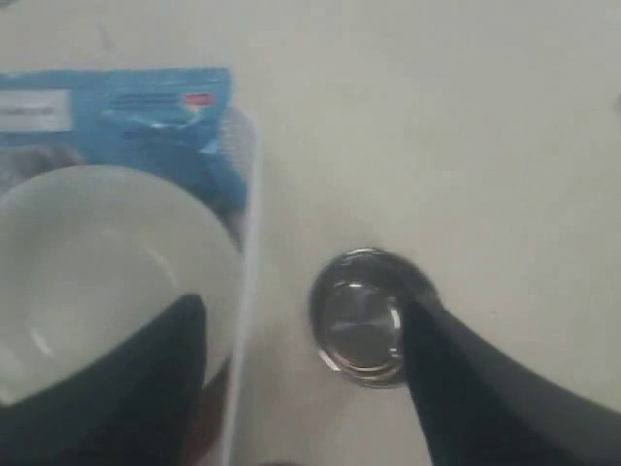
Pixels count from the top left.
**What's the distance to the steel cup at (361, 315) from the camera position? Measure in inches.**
It's roughly 11.7in from the lens.

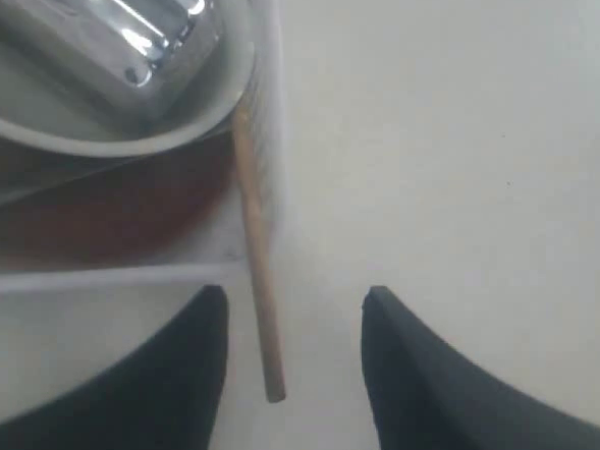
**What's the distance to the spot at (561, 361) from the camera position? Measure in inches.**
It's roughly 9.7in from the lens.

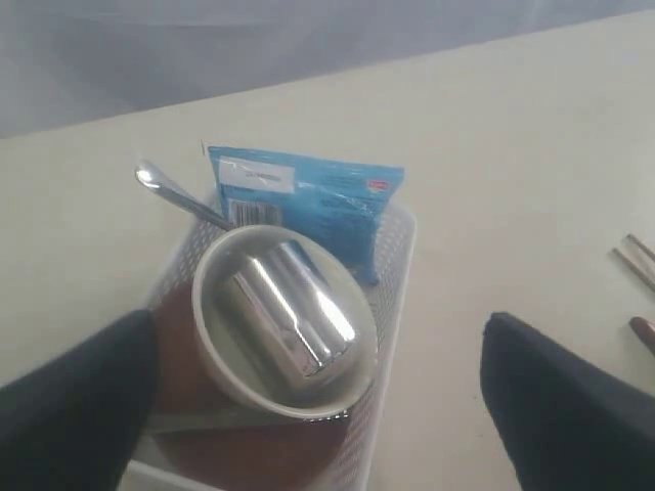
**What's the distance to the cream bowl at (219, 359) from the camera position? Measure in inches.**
It's roughly 10.4in from the lens.

